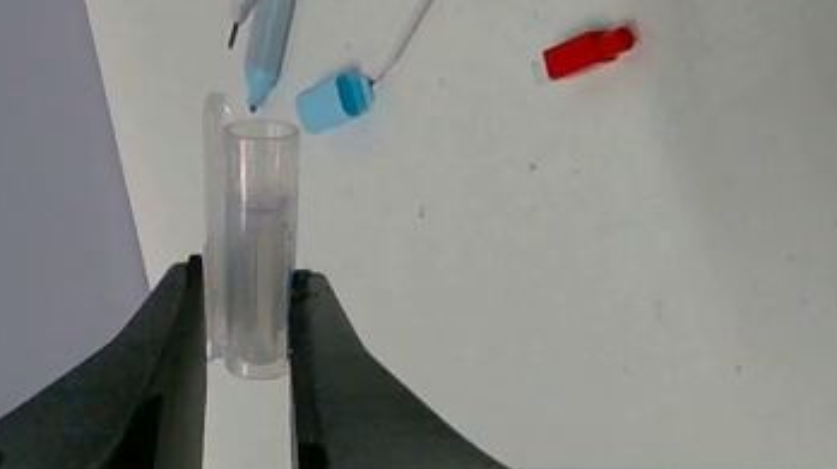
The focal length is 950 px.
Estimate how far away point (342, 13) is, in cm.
47.8
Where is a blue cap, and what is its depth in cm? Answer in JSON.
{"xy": [340, 99], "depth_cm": 46.6}
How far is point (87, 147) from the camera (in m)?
0.736
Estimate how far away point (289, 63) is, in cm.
52.5
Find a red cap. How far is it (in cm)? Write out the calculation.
Location: (597, 46)
Edges: (544, 67), (634, 34)
Span in the image = sqrt((634 - 544)^2 + (67 - 34)^2) = 96 px
Real span ≈ 3.5 cm
Depth = focal length * real span / span in the image = 950 * 3.5 / 96 = 34.6 cm
